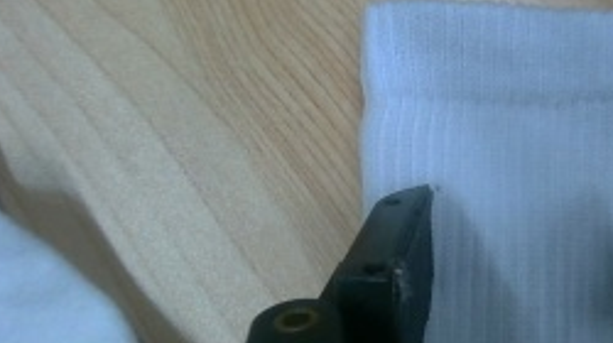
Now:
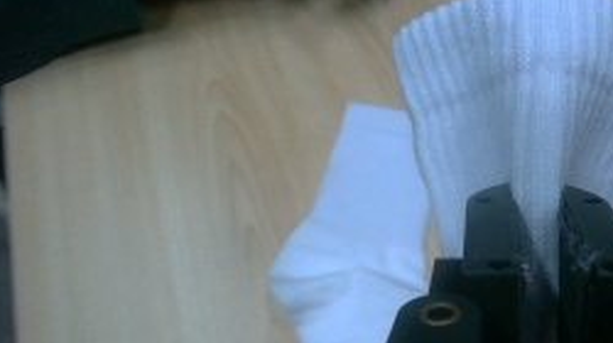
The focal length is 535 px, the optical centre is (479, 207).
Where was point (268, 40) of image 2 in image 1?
out of view
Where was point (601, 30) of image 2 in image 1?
moved
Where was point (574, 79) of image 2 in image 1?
moved
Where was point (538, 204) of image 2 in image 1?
moved
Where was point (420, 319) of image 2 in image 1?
on the gripper
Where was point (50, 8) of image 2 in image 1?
out of view
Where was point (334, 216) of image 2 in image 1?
out of view
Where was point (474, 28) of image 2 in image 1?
moved
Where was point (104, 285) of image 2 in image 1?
out of view
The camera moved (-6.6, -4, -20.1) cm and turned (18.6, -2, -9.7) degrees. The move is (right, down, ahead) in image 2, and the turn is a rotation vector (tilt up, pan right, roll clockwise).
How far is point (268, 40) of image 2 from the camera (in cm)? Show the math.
Match in image 1: out of view, so can't triangulate
Estimated depth ≈ 38.0 cm
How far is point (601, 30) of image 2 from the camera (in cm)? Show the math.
Match in image 1: it moved, so can't triangulate
Estimated depth ≈ 12.2 cm
